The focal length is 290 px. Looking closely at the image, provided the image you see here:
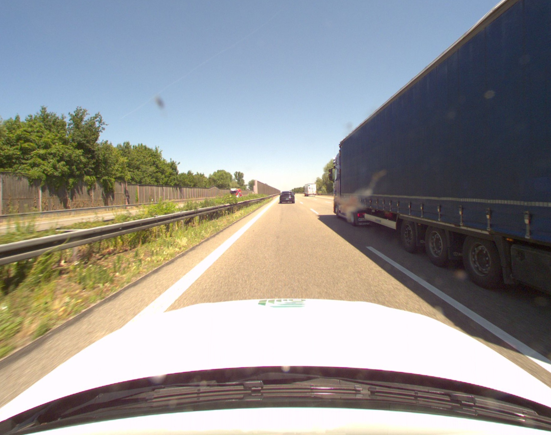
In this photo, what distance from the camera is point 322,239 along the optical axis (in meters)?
9.31

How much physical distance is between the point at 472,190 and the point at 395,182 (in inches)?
127

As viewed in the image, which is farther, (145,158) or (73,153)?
(145,158)

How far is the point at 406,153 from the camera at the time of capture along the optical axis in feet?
22.8

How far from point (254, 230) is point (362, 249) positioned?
526 cm

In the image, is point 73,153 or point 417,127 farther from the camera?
point 73,153

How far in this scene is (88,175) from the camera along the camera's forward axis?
3673 cm

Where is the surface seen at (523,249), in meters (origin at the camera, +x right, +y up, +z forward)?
(3.16, -0.40, 3.75)

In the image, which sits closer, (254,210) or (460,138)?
(460,138)

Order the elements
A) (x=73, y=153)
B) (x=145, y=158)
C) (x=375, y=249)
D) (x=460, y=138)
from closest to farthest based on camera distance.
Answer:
1. (x=460, y=138)
2. (x=375, y=249)
3. (x=73, y=153)
4. (x=145, y=158)

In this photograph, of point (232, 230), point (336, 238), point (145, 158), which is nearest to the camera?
point (336, 238)

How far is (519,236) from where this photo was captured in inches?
148

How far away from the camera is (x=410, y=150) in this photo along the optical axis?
6669 millimetres

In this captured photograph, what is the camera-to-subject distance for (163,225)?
10055mm

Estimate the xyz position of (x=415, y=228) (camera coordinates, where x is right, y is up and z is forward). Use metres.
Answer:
(3.24, -0.24, 6.80)

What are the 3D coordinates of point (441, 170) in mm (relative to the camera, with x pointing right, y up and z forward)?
(3117, 880, 5395)

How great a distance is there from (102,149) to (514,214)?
4758 cm

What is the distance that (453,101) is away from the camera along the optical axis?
193 inches

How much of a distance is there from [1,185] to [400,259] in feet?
107

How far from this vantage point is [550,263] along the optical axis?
3.41 m

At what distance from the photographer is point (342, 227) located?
1227cm

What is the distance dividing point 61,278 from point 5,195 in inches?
1125

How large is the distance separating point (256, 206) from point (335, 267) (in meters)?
22.9
